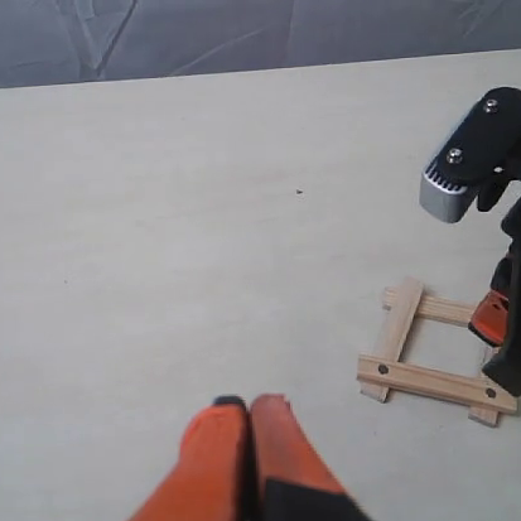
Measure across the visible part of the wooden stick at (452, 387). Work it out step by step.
Real size ≈ 11.0 cm
Edge pixels: (359, 367), (516, 401)
Size in the image = √((516 - 359)² + (401 - 367)²) = 161 px
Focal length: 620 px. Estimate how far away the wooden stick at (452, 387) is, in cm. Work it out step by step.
Depth = focal length × real size / size in the image = 620 × 11.0 / 161 = 42.4 cm
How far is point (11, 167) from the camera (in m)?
0.56
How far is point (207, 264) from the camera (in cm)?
50.5
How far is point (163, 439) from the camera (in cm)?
40.6
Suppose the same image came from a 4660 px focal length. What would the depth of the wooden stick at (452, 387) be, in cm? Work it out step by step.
Depth = focal length × real size / size in the image = 4660 × 11.0 / 161 = 318.4 cm
